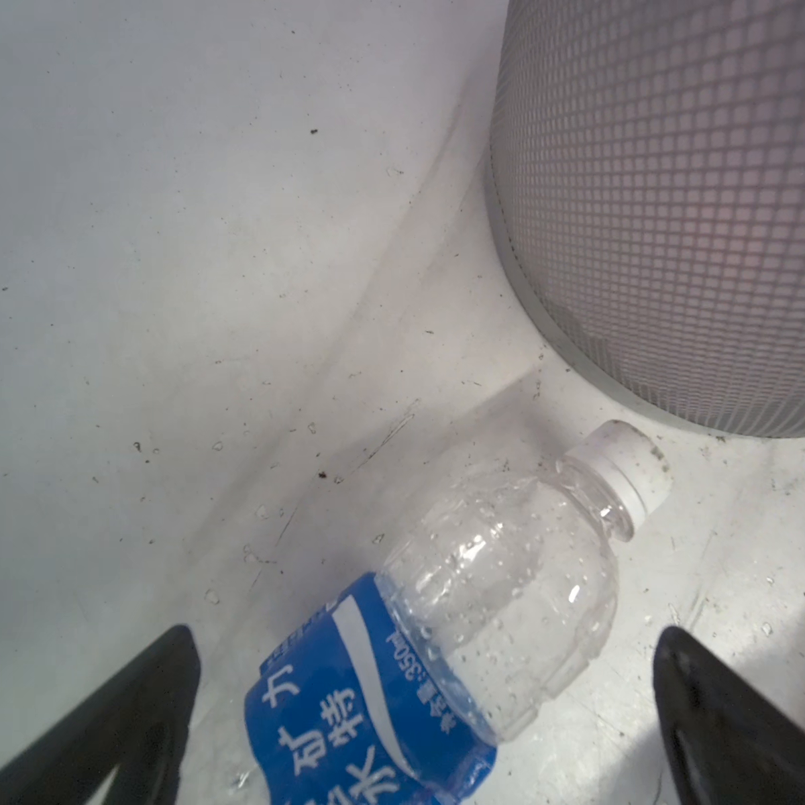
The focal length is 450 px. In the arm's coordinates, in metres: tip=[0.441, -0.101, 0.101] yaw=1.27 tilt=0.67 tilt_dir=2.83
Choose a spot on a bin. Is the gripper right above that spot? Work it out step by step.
Bin: at (775, 208)
Spot straight below the gripper: (425, 617)
Gap right in the image ≈ 0.060 m
Gap up in the image ≈ 0.075 m
Image right, in the arm's axes = (cos(yaw), sin(yaw)) = (cos(1.27), sin(1.27)) = (0.296, 0.955)
Image up, in the arm's axes = (-sin(yaw), cos(yaw)) = (-0.955, 0.296)
Move = gap right × image right + gap up × image up = 0.060 × (0.296, 0.955) + 0.075 × (-0.955, 0.296) = (-0.054, 0.079) m
New position = tip + move = (0.441, -0.101) + (-0.054, 0.079) = (0.387, -0.022) m
Distance to move = √((-0.054)² + 0.079²) = 0.096 m
Lined up (within 0.02 m)? 0.096 ≥ 0.02, so no
